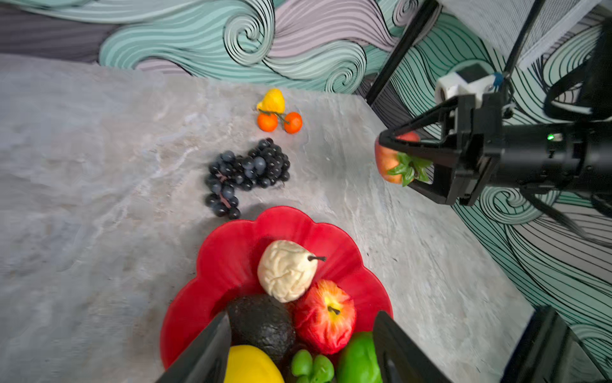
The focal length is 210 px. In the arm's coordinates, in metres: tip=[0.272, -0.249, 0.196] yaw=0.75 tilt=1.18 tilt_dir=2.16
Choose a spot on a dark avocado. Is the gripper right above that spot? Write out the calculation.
Dark avocado: pixel (261, 323)
Where the gripper would land: (248, 348)
Offset right in the image: about 0.013 m
Offset up in the image: about 0.021 m
Image right, in the arm's axes = (cos(yaw), sin(yaw)) = (cos(0.75), sin(0.75)) = (0.732, 0.682)
Image up, in the arm's axes = (-sin(yaw), cos(yaw)) = (-0.682, 0.732)
Move = offset right * image right + offset up * image up = 0.013 * (0.732, 0.682) + 0.021 * (-0.682, 0.732) = (-0.005, 0.024) m
Target = tip + move = (0.272, -0.249) + (-0.005, 0.024) = (0.267, -0.225) m
Length of the move = sqrt((-0.005)^2 + 0.024^2) = 0.025 m
Lined up (within 0.02 m)? 0.025 >= 0.02, so no
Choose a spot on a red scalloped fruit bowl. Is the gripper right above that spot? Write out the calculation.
Red scalloped fruit bowl: pixel (232, 255)
Where the gripper would land: (248, 348)
Offset right in the image: about -0.026 m
Offset up in the image: about 0.089 m
Image right, in the arm's axes = (cos(yaw), sin(yaw)) = (cos(0.75), sin(0.75)) = (0.732, 0.682)
Image up, in the arm's axes = (-sin(yaw), cos(yaw)) = (-0.682, 0.732)
Move = offset right * image right + offset up * image up = -0.026 * (0.732, 0.682) + 0.089 * (-0.682, 0.732) = (-0.080, 0.047) m
Target = tip + move = (0.272, -0.249) + (-0.080, 0.047) = (0.192, -0.202) m
Length of the move = sqrt((-0.080)^2 + 0.047^2) = 0.093 m
Lined up (within 0.02 m)? 0.093 >= 0.02, so no
